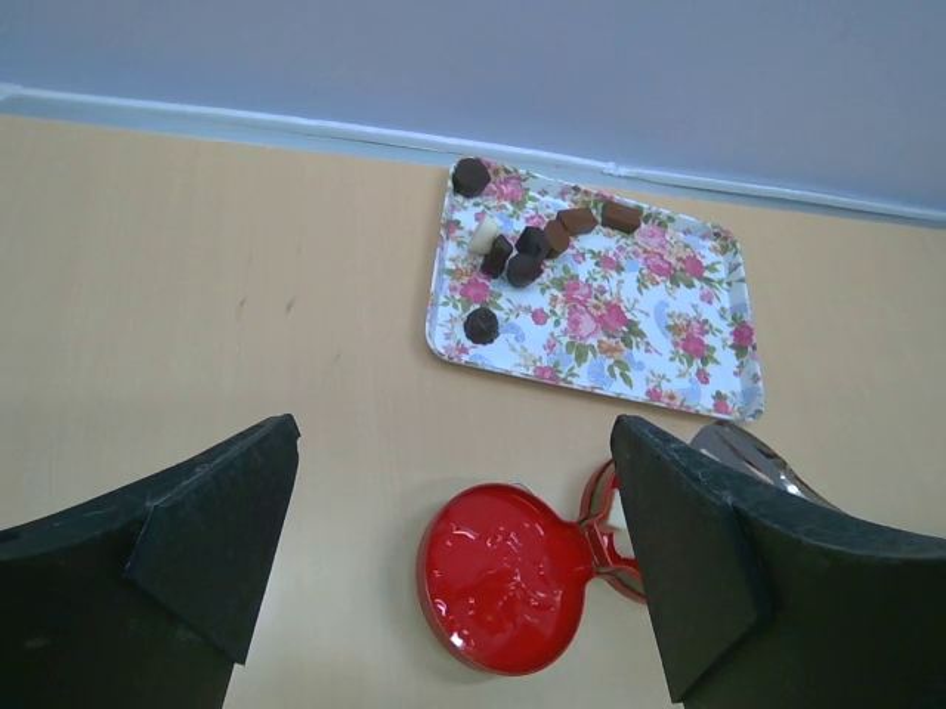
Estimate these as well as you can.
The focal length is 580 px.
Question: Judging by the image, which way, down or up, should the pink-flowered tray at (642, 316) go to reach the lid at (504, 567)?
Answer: down

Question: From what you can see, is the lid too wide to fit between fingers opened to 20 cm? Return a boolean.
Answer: False

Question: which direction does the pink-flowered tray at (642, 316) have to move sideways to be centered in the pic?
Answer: left

